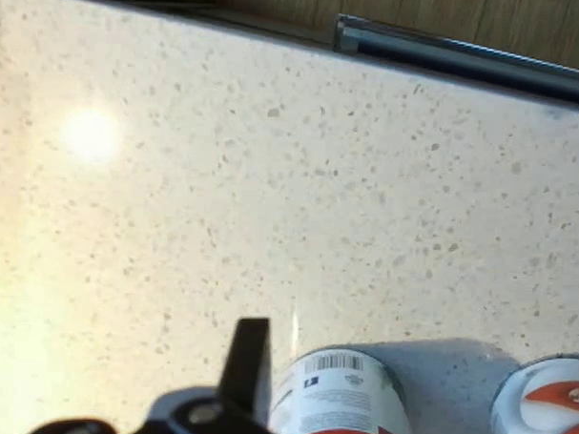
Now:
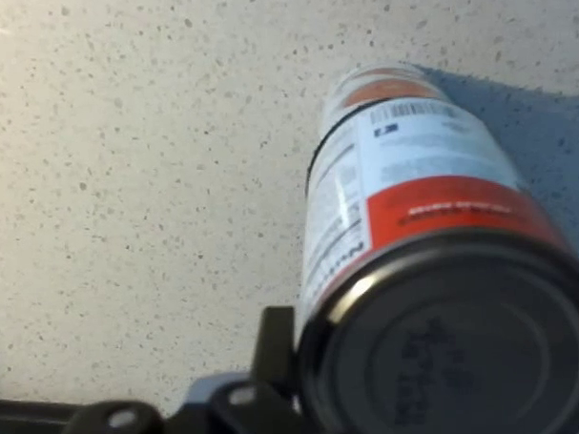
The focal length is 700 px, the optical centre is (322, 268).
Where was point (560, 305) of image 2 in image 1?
moved
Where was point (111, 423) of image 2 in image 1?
on the gripper
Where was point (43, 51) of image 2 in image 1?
hidden
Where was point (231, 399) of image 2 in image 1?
on the gripper
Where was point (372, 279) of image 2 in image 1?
out of view
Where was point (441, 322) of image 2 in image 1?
out of view
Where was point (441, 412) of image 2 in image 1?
out of view
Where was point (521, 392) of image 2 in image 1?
out of view
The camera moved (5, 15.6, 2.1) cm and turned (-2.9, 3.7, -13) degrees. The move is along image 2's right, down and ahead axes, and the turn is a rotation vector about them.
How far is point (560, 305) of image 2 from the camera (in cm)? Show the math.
Same point in image 1: it moved, so can't triangulate
Estimated depth ≈ 14.8 cm
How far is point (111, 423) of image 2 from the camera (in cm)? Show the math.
Same point in image 1: it moves with the camera, so can't triangulate
Estimated depth ≈ 10.8 cm
